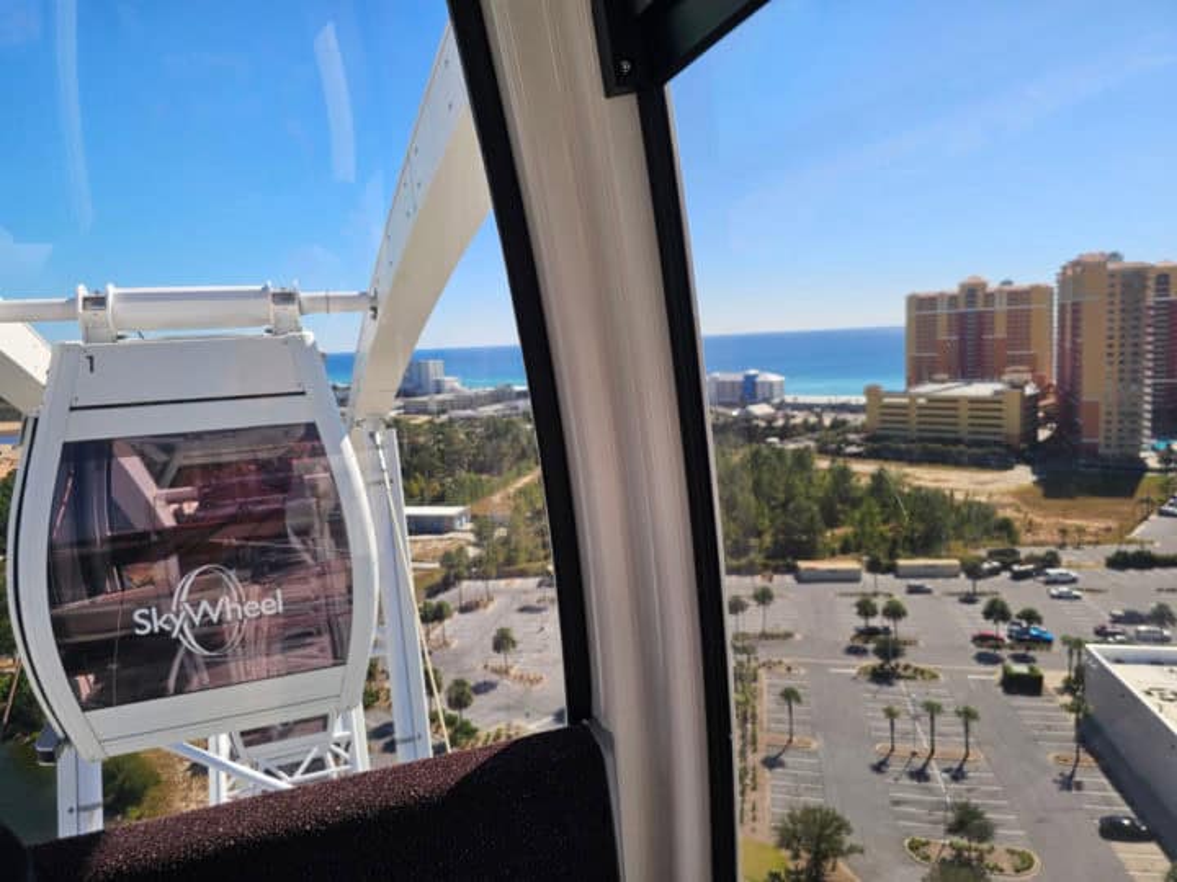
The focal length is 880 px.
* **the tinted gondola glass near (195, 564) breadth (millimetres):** 1442
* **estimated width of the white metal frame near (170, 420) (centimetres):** 172
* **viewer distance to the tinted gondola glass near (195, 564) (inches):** 166
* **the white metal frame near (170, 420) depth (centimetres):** 423
